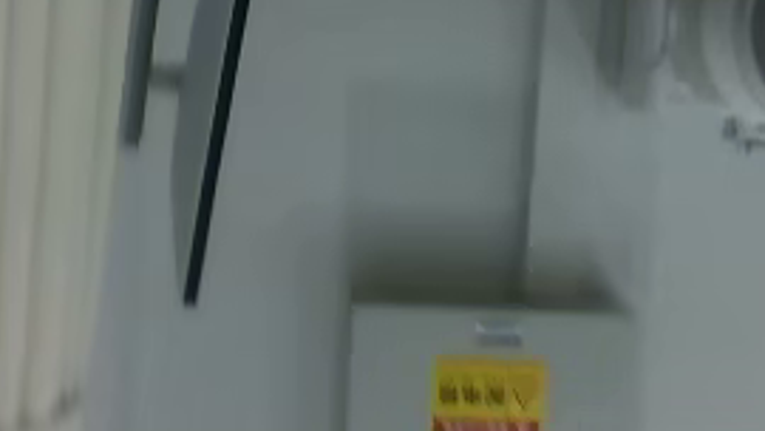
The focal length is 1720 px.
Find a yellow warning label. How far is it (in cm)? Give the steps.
Location: (488, 398)
Opposite edges: (435, 396), (545, 401)
Size in the image = √((545 − 435)² + (401 − 396)²) = 110 px
Real size ≈ 13.8 cm
Distance = focal length × real size / size in the image = 1720 × 13.8 / 110 = 215.8 cm
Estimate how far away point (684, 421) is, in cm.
218.1
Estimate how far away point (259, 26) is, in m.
2.12
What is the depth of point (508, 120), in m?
2.14
